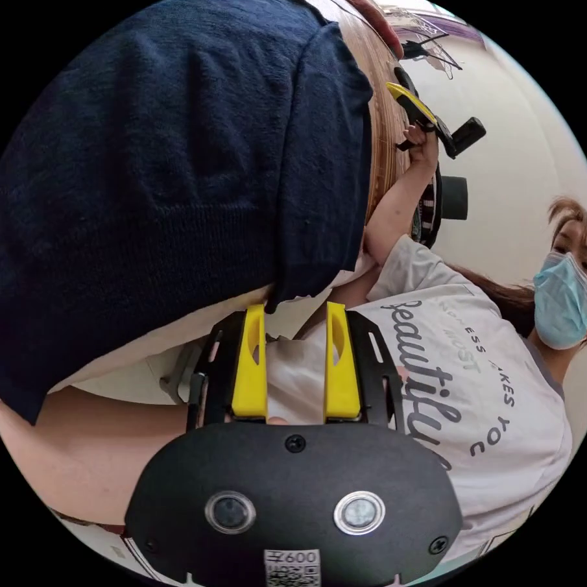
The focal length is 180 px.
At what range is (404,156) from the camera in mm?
386

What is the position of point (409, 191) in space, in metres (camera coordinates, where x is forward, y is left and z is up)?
(0.330, -0.262, 0.233)

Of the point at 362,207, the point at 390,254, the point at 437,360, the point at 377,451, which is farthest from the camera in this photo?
the point at 390,254

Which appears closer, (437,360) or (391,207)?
(437,360)

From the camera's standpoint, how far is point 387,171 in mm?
351

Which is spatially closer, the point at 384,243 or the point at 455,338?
the point at 455,338

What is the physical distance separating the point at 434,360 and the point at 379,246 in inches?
10.01

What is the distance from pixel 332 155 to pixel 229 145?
128 millimetres

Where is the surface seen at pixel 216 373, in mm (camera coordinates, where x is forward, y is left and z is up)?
(74, 35, -36)

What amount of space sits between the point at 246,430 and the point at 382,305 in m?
0.303

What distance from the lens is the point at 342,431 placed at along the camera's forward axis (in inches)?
1.83

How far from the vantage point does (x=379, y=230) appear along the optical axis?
1.148ft

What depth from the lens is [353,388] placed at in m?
0.069

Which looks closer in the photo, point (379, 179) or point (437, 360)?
point (437, 360)

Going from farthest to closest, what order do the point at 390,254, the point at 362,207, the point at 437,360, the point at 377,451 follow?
the point at 390,254, the point at 362,207, the point at 437,360, the point at 377,451

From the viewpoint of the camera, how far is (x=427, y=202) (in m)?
0.526

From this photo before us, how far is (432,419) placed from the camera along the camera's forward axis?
11.7 centimetres

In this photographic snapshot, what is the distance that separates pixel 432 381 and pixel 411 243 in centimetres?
27.1

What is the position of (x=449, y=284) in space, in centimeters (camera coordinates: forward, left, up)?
(26.6, -28.9, 2.1)

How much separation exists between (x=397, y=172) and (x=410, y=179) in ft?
0.226

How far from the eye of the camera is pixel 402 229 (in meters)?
0.335

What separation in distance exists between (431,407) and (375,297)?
265 millimetres

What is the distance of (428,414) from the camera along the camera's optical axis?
125 millimetres
